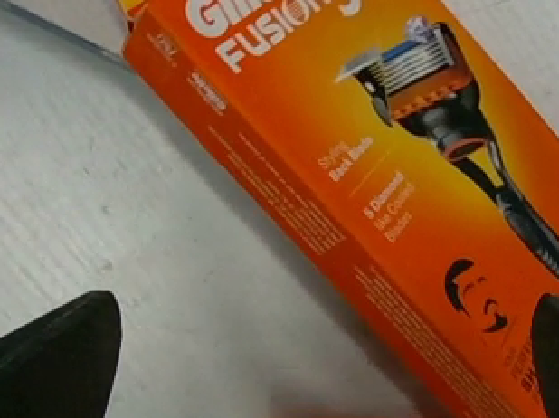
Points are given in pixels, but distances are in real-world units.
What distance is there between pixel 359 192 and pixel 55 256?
121 mm

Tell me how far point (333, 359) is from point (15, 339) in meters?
0.170

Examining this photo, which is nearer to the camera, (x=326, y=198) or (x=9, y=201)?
(x=326, y=198)

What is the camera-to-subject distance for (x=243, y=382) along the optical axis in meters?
0.268

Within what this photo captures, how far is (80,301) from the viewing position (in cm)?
13.8

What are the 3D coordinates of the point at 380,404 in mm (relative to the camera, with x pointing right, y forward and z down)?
(39, 272, 75)

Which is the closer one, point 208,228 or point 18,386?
point 18,386

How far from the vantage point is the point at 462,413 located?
0.216 metres

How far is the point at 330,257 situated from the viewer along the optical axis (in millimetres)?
209

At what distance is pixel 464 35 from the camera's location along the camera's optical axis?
0.811 feet

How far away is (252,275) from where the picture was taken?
0.267m

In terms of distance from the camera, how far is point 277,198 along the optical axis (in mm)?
206

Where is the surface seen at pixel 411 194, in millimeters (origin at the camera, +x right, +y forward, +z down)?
(40, 213, -4)

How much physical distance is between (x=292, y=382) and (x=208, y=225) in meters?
0.067

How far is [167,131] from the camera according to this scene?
26.3cm

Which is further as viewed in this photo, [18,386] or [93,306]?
[93,306]

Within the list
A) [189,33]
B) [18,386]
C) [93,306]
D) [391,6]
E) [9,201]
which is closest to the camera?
[18,386]

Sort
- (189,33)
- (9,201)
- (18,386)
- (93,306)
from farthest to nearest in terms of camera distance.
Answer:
(9,201)
(189,33)
(93,306)
(18,386)

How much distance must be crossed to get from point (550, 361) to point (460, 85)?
13.1cm

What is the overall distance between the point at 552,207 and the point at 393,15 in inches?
3.34

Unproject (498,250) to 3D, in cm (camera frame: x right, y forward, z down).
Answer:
(6.9, 22.1, 1.3)

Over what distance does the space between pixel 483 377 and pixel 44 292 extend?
15.7cm

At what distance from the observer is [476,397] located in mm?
208
